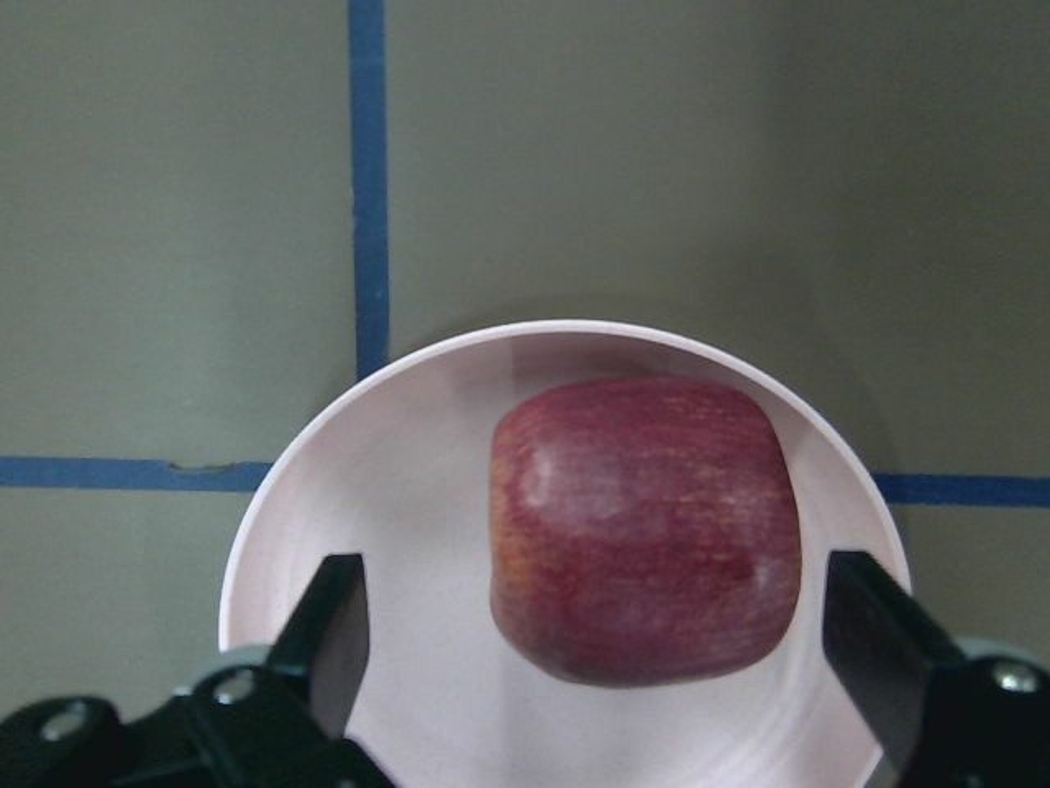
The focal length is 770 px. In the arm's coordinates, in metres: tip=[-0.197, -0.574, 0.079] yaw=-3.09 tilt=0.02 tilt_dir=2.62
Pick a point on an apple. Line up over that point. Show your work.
Apple: pixel (647, 545)
Spot straight below the gripper: (593, 577)
Offset right in the picture ≈ 0.010 m
Offset up in the picture ≈ 0.008 m
Picture right, in the arm's axes = (cos(yaw), sin(yaw)) = (cos(-3.09), sin(-3.09)) = (-0.999, -0.052)
Picture up, in the arm's axes = (-sin(yaw), cos(yaw)) = (0.052, -0.999)
Move = offset right · picture right + offset up · picture up = 0.010 · (-0.999, -0.052) + 0.008 · (0.052, -0.999) = (-0.010, -0.009) m
New position = tip + move = (-0.197, -0.574) + (-0.010, -0.009) = (-0.207, -0.583) m
Distance to move = √((-0.010)² + (-0.009)²) = 0.013 m
Already lined up (within 0.02 m)? 0.013 < 0.02, so yes
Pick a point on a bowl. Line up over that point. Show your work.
Bowl: pixel (384, 476)
Spot straight below the gripper: (593, 577)
Offset right in the picture ≈ -0.056 m
Offset up in the picture ≈ 0.001 m
Picture right, in the arm's axes = (cos(yaw), sin(yaw)) = (cos(-3.09), sin(-3.09)) = (-0.999, -0.052)
Picture up, in the arm's axes = (-sin(yaw), cos(yaw)) = (0.052, -0.999)
Move = offset right · picture right + offset up · picture up = -0.056 · (-0.999, -0.052) + 0.001 · (0.052, -0.999) = (0.056, 0.002) m
New position = tip + move = (-0.197, -0.574) + (0.056, 0.002) = (-0.141, -0.572) m
Distance to move = √(0.056² + 0.002²) = 0.056 m
Already lined up (within 0.02 m)? 0.056 ≥ 0.02, so no
